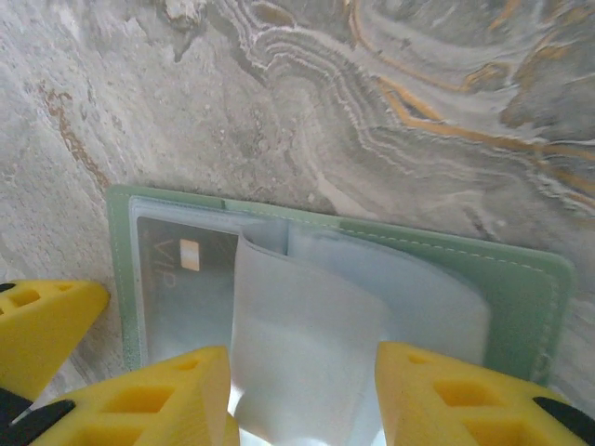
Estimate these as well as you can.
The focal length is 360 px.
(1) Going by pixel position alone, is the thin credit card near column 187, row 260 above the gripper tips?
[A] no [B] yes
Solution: B
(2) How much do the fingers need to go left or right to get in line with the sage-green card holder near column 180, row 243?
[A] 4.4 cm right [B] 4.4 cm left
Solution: B
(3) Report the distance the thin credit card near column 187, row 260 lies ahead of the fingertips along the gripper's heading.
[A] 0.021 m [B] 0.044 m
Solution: B
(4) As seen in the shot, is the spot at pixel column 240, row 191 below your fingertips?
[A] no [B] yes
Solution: A
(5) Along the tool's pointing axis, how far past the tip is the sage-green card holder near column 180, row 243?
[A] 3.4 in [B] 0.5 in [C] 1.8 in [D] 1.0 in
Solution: C
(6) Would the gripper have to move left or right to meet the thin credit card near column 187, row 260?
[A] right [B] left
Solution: B
